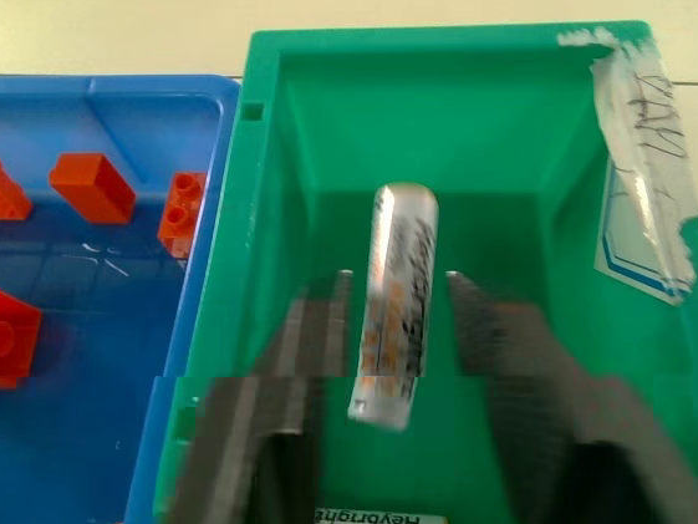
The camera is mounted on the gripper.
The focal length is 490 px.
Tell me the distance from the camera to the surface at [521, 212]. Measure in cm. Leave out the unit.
20.4
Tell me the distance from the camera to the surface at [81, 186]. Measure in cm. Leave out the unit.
19.7
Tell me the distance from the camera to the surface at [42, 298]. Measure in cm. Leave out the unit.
21.1
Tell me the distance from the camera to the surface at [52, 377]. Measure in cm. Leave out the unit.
19.5
